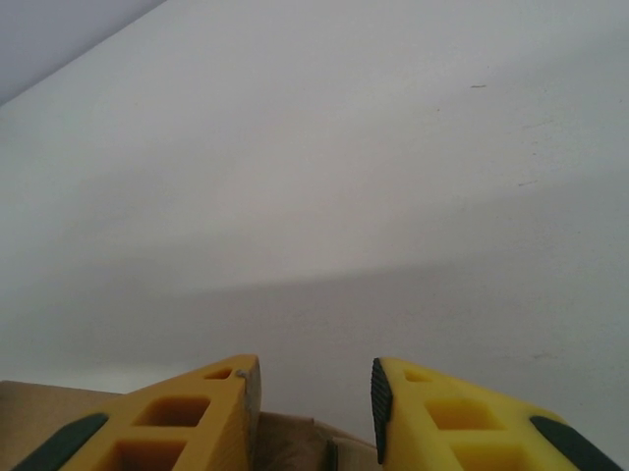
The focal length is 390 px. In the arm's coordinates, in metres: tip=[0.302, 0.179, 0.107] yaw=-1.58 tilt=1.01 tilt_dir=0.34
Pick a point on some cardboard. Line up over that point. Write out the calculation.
Cardboard: pixel (296, 444)
Spot straight below the gripper: (424, 400)
Error right in the image ≈ -0.008 m
Error up in the image ≈ -0.014 m
Image right, in the arm's axes = (cos(yaw), sin(yaw)) = (cos(-1.58), sin(-1.58)) = (-0.009, -1.000)
Image up, in the arm's axes = (-sin(yaw), cos(yaw)) = (1.000, -0.009)
Move = error right × image right + error up × image up = -0.008 × (-0.009, -1.000) + (-0.014) × (1.000, -0.009) = (-0.014, 0.008) m
Target = tip + move = (0.302, 0.179) + (-0.014, 0.008) = (0.288, 0.187) m
Length of the move = √((-0.014)² + 0.008²) = 0.016 m
Lined up to begin with (within 0.02 m)? 0.016 < 0.02, so yes
